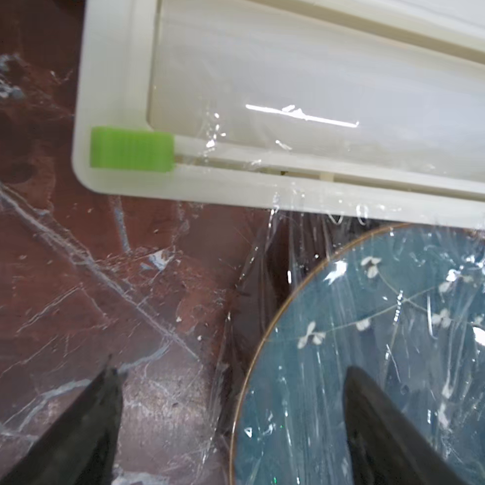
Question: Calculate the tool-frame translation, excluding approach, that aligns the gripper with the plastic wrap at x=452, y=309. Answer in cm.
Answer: Shift 14cm right and 7cm down.

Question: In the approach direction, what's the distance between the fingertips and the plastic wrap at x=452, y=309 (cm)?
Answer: 10cm along the approach axis.

